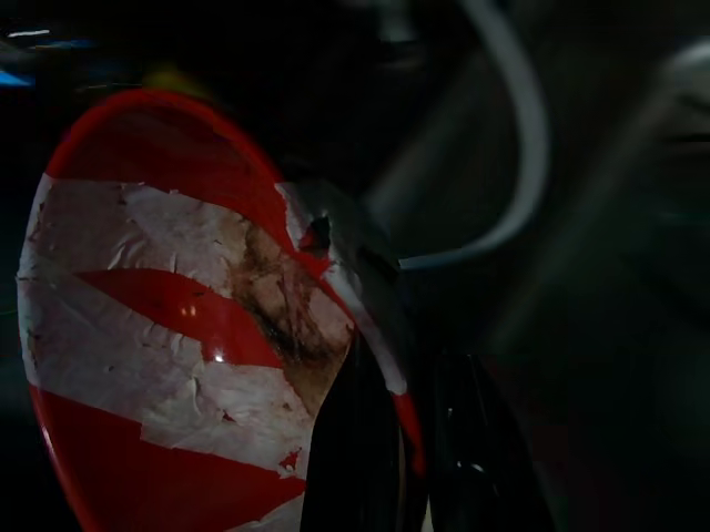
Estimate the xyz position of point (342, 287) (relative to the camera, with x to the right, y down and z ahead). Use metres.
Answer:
(-0.003, 0.004, 0.070)

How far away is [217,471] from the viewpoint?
156 millimetres

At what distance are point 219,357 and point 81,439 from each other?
49 millimetres

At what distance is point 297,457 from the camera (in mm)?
143

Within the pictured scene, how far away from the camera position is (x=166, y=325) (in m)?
0.163

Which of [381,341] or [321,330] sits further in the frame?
[321,330]

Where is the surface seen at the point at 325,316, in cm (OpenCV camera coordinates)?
(-0.9, 1.5, 12.4)

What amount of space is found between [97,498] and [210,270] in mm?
77

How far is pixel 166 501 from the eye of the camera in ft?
0.486

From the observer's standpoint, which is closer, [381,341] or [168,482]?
[381,341]

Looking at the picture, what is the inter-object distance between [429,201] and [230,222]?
276mm

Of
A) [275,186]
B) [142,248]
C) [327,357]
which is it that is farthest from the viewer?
[142,248]

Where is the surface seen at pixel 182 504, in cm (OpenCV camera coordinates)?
(-5.9, 8.1, 14.9)

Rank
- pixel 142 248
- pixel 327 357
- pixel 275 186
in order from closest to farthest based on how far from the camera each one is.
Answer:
pixel 275 186 → pixel 327 357 → pixel 142 248

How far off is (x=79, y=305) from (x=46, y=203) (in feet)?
0.122

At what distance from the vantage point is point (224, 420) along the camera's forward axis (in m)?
0.160

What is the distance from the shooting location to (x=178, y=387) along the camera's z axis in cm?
16.3

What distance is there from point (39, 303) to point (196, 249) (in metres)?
0.049

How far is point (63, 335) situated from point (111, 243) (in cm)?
3.5

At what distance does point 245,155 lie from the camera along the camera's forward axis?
70 millimetres

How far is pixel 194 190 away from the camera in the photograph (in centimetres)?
13.2

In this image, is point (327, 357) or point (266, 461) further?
point (266, 461)

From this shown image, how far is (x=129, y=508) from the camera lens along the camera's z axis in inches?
5.52
